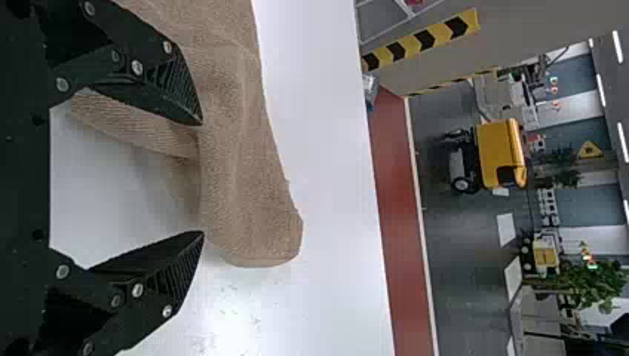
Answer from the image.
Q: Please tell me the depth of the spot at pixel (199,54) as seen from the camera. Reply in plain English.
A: It's 0.26 m away.
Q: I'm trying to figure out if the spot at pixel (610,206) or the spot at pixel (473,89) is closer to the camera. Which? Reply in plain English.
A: The spot at pixel (473,89) is nearer.
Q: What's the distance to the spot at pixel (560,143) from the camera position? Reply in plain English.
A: 11.47 m, roughly.
